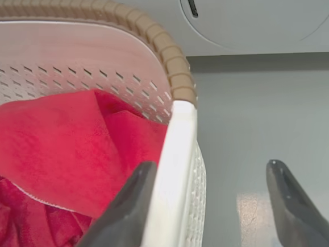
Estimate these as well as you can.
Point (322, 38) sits 238 mm from the camera.
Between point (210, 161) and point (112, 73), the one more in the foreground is point (112, 73).
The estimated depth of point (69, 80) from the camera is 250 mm.
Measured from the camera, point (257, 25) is 241 mm away.
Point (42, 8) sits 203 mm from the camera.
